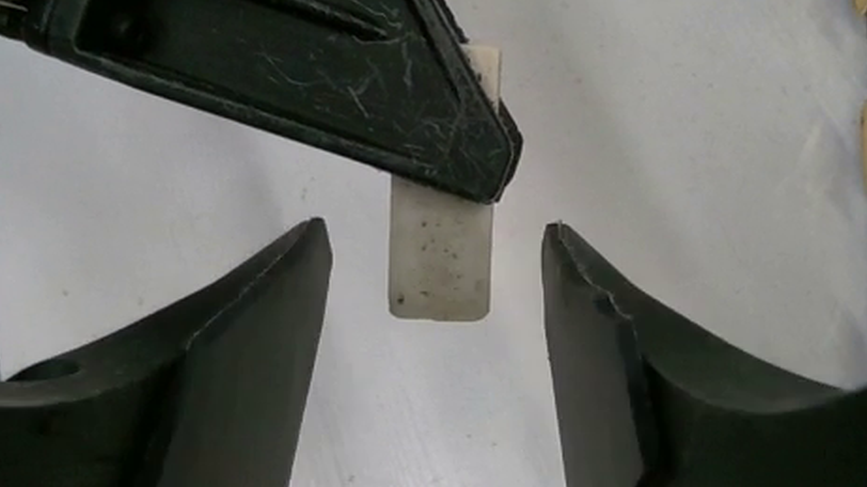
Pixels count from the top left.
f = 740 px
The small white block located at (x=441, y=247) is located 1.0 centimetres from the end effector's fingertips.
